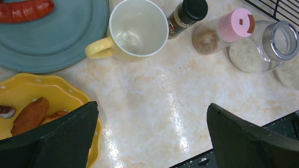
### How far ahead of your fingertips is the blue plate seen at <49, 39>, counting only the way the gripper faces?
168 millimeters.

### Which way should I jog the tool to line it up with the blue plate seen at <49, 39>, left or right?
The blue plate seen at <49, 39>? left.

